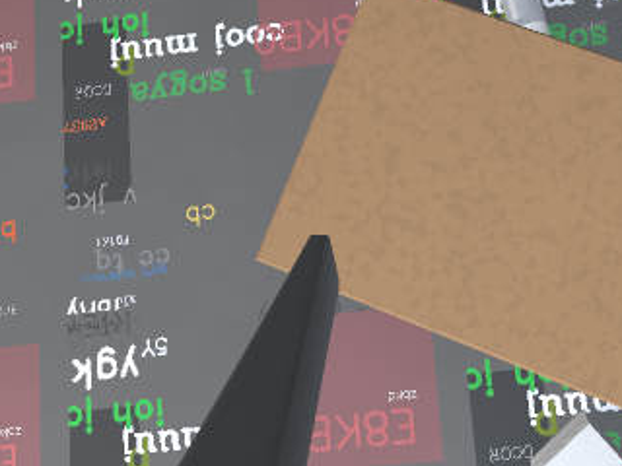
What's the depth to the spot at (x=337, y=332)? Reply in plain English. It's roughly 0.265m from the lens.
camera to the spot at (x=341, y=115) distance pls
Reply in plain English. 0.176m or so.
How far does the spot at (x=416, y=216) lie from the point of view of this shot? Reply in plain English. The depth is 0.170m.
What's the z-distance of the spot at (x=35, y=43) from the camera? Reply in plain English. 0.302m or so.
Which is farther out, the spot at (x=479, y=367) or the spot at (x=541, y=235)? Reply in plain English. The spot at (x=479, y=367) sits farther back.
